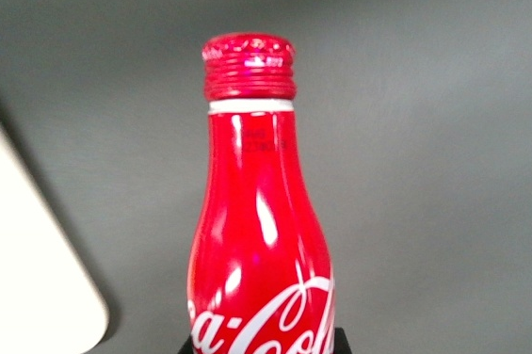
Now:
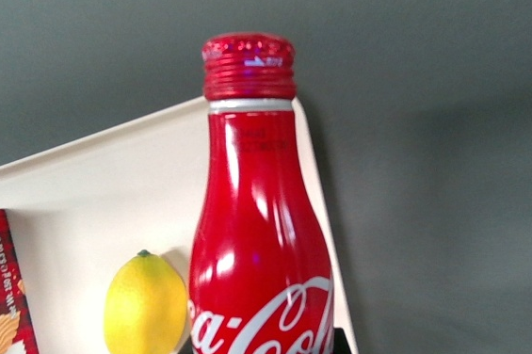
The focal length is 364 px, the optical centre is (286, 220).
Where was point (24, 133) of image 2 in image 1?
out of view
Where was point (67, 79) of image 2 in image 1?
out of view
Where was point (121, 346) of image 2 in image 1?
out of view
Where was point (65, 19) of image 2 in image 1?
out of view
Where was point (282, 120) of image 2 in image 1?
moved
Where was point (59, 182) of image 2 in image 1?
out of view
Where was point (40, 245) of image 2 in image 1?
out of view
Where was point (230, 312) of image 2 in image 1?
moved
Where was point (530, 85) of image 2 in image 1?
[140, 56]
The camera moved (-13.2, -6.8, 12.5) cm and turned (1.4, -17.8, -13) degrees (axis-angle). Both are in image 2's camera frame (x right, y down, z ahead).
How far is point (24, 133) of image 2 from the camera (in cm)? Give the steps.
Same point in image 1: out of view, so can't triangulate
Depth: about 30.9 cm
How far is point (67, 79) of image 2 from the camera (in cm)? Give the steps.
Same point in image 1: out of view, so can't triangulate
Depth: about 29.2 cm
